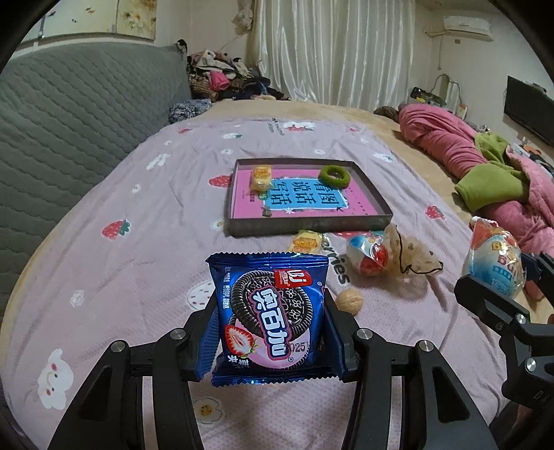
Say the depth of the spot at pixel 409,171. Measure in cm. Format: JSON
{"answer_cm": 56.8}
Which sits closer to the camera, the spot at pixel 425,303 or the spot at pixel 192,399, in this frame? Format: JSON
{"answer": "spot at pixel 192,399"}
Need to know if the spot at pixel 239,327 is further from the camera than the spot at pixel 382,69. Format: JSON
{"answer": false}
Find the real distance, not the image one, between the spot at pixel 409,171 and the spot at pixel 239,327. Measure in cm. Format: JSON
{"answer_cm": 70.3}
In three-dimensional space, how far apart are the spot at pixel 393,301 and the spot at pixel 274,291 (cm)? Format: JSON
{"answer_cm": 22.6}
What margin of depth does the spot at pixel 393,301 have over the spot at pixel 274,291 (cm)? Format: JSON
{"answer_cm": 14.5}
